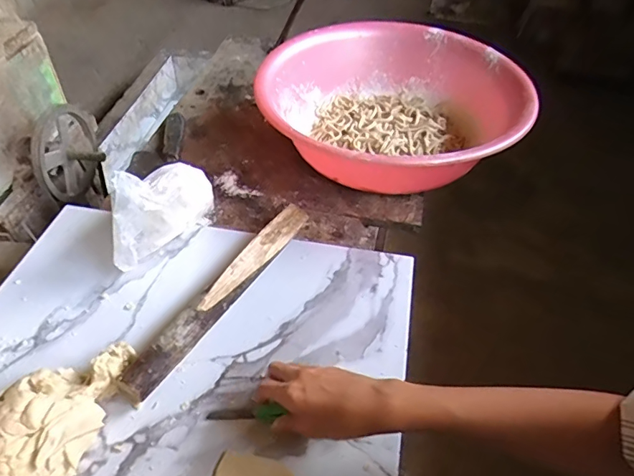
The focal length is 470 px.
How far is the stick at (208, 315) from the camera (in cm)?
55.0
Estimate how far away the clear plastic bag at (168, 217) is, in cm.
58.9
